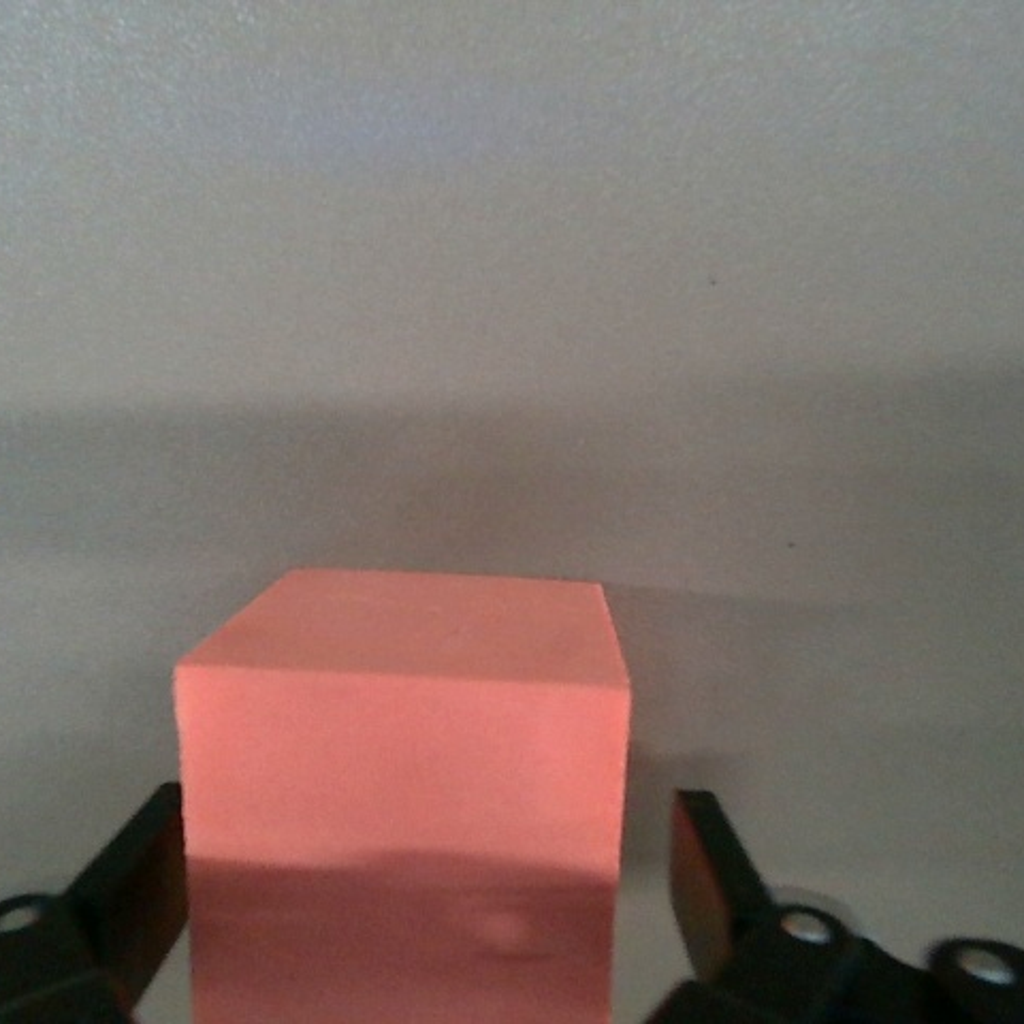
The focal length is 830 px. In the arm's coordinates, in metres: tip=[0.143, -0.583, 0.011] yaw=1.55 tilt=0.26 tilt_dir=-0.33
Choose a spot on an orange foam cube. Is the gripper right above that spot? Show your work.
Orange foam cube: pixel (402, 792)
Going straight down, the gripper lands at: (451, 771)
Offset right in the picture ≈ 0.002 m
Offset up in the picture ≈ 0.041 m (as if seen from straight overhead; perspective puts the point's pixel below the landing spot)
Picture right, in the arm's axes = (cos(yaw), sin(yaw)) = (cos(1.55), sin(1.55)) = (0.021, 1.000)
Picture up, in the arm's axes = (-sin(yaw), cos(yaw)) = (-1.000, 0.021)
Move = offset right · picture right + offset up · picture up = 0.002 · (0.021, 1.000) + 0.041 · (-1.000, 0.021) = (-0.041, 0.003) m
New position = tip + move = (0.143, -0.583) + (-0.041, 0.003) = (0.102, -0.580) m
Distance to move = √((-0.041)² + 0.003²) = 0.041 m
Lined up (within 0.02 m)? 0.041 ≥ 0.02, so no
